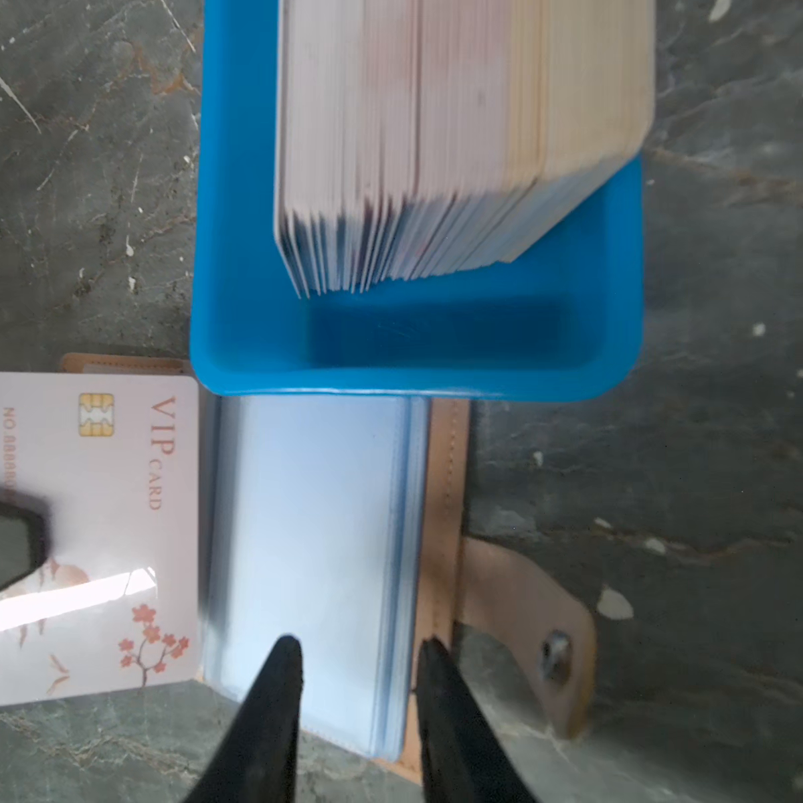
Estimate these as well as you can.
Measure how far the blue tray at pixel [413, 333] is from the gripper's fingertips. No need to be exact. Looks like 8 cm.
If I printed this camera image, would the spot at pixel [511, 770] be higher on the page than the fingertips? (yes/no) No.
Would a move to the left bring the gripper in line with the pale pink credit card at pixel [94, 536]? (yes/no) Yes.
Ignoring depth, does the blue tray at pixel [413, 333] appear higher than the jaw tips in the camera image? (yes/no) Yes.
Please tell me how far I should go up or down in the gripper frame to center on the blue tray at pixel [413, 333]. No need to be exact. You'd move 5 cm up.
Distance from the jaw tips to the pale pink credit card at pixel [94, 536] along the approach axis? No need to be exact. Something like 3 cm.
